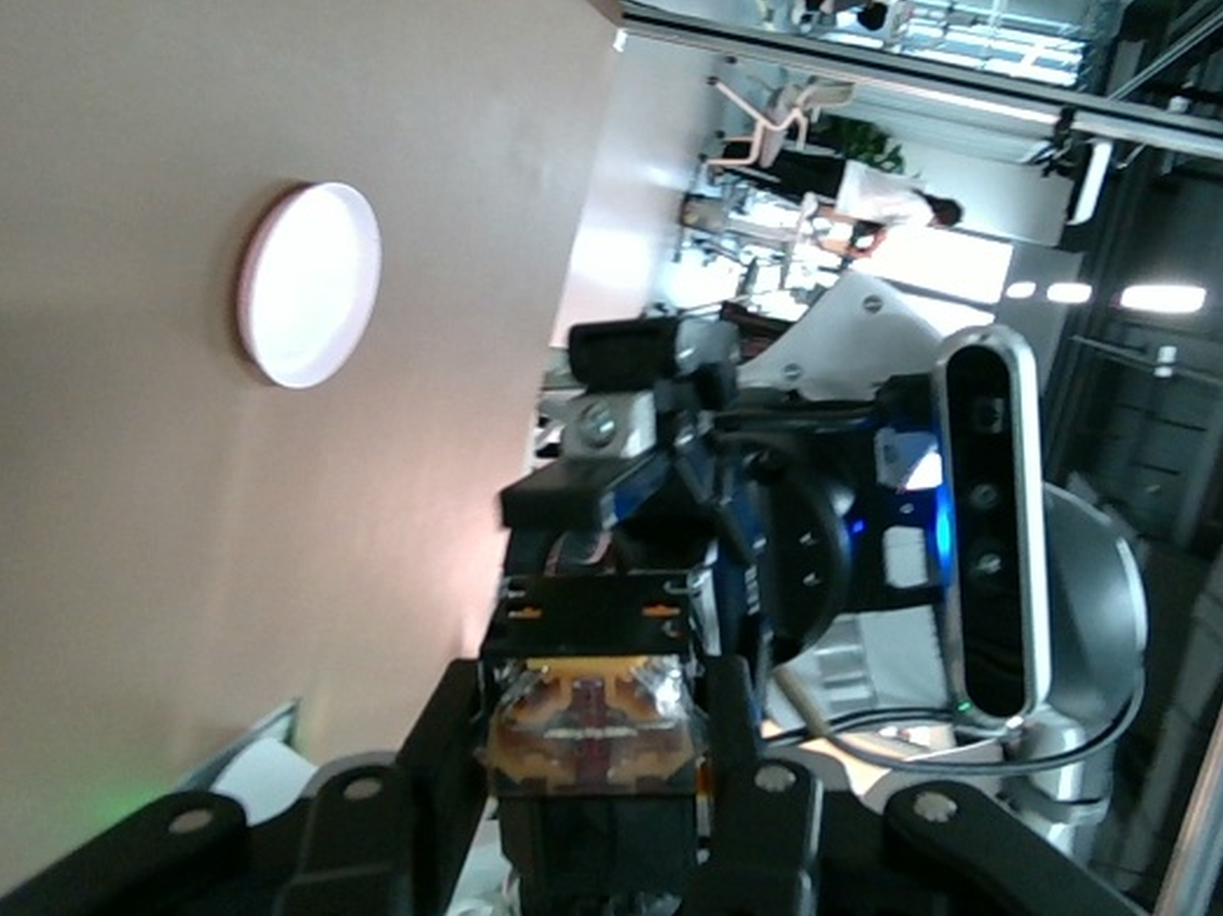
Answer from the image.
What does the switch at 591,713 measure lengthwise? Answer in millimeters. No need to be exact.
It comes to about 30 millimetres.
To grasp the switch at 591,713, what opening width is needed? Answer in millimeters. No need to be exact.
Probably around 19 millimetres.
please estimate depth for the switch at 591,713
Answer in millimeters. No need to be exact.
Somewhere near 135 millimetres.
